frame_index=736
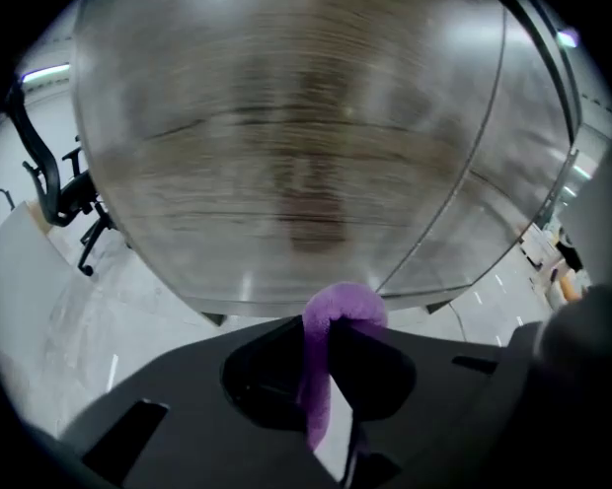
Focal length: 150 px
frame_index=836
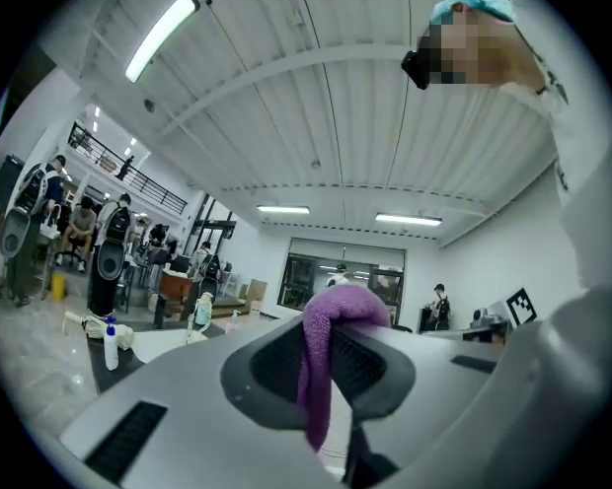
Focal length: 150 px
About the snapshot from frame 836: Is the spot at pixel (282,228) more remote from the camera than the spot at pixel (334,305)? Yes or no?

Yes

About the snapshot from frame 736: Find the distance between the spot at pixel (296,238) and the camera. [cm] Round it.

14 cm, roughly.

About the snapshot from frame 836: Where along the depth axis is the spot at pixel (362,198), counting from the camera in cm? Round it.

243 cm from the camera.

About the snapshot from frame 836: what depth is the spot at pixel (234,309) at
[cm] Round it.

349 cm or so.

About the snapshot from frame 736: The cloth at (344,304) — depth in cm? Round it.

9 cm, roughly.

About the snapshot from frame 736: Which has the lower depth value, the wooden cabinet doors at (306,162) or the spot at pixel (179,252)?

It looks like the wooden cabinet doors at (306,162) is nearer.

